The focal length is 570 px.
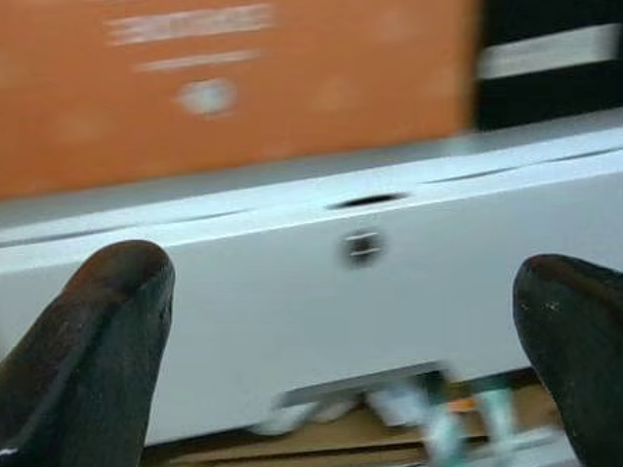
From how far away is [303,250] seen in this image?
34.7 cm

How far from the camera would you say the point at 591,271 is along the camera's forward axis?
3.24 inches

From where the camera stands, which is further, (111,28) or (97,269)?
(111,28)

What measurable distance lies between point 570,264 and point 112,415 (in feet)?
0.228

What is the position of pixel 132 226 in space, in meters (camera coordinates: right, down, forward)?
(-0.109, -0.004, 0.346)

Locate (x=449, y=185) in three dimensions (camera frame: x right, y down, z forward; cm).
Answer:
(8.5, -2.9, 35.0)

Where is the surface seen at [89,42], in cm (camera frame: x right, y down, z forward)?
(-11.1, -9.6, 28.3)

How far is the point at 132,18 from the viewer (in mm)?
280

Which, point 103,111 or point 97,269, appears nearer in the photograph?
point 97,269

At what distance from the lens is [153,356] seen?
90 millimetres

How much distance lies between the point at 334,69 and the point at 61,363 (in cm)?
26.9

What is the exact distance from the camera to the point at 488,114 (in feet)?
1.097

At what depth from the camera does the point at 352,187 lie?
35.1 cm

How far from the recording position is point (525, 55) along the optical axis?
0.318 metres

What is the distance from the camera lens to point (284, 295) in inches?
14.27

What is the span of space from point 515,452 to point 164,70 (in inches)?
17.66

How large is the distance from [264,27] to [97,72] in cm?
8.9

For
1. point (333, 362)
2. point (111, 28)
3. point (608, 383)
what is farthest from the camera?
point (333, 362)

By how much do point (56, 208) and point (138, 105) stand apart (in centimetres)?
8.5

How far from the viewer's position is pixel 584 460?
0.084 m

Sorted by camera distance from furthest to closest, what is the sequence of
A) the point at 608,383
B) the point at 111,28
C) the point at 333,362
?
1. the point at 333,362
2. the point at 111,28
3. the point at 608,383

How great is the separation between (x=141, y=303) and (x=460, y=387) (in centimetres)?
45.3
